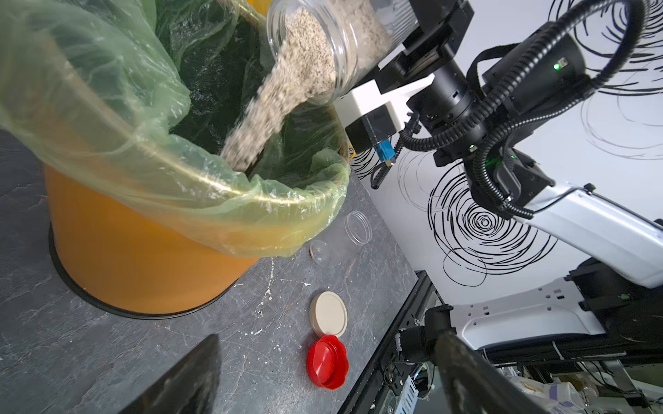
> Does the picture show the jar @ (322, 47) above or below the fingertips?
In the picture, the jar @ (322, 47) is above the fingertips.
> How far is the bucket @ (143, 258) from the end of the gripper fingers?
17.1 centimeters from the fingertips.
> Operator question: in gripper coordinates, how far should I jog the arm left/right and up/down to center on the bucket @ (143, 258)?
The gripper should go 14.6 centimeters left and 2.6 centimeters down.
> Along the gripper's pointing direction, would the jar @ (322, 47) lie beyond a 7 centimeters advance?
yes
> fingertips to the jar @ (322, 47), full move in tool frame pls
In the end effector's own frame, reaching the jar @ (322, 47) takes a move of 0.5 centimeters left, 11.0 centimeters up and 13.1 centimeters forward.
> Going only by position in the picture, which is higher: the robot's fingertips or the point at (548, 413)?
In the picture, the robot's fingertips appear higher than the point at (548, 413).
